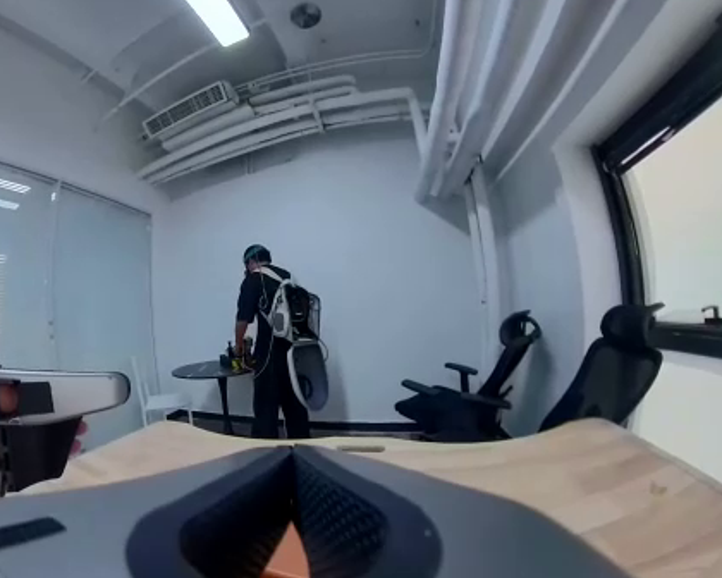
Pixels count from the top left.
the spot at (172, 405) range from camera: 156 cm
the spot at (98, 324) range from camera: 146 cm
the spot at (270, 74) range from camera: 180 cm
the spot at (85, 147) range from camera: 134 cm
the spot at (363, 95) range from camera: 184 cm
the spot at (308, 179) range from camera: 230 cm
